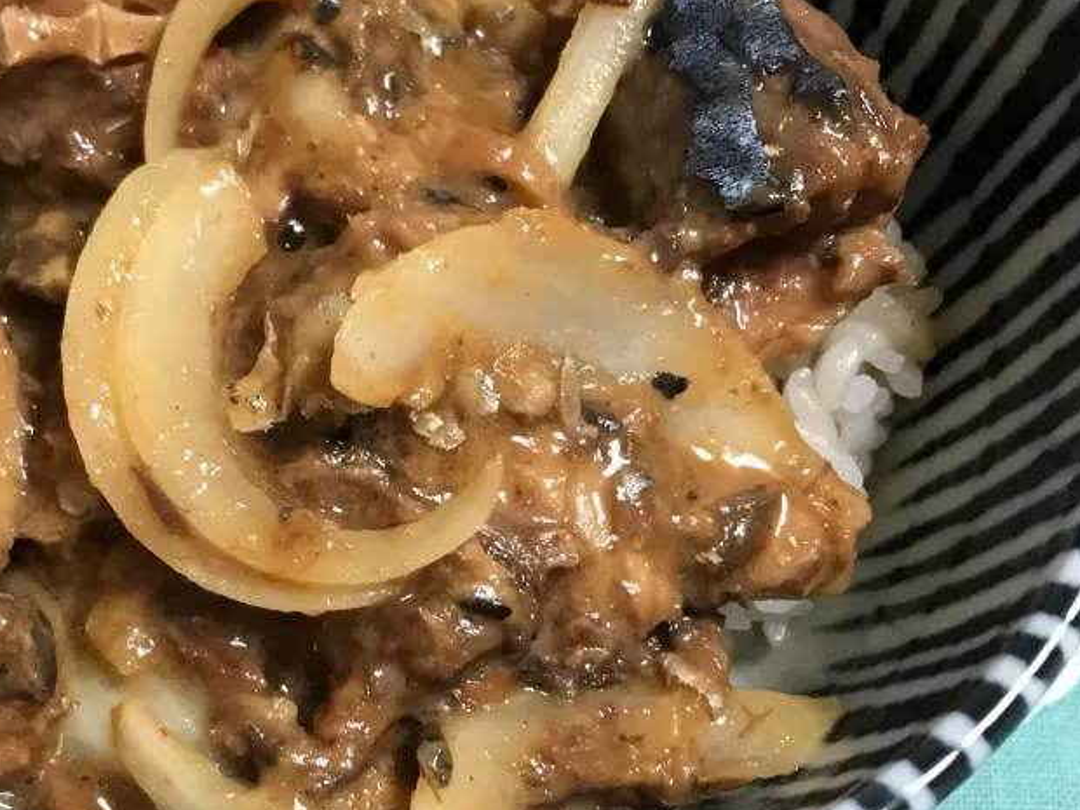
Question: How far away from the viewer does the onion slice at pixel (577, 324) sit? Spell it out.
Answer: Nine inches.

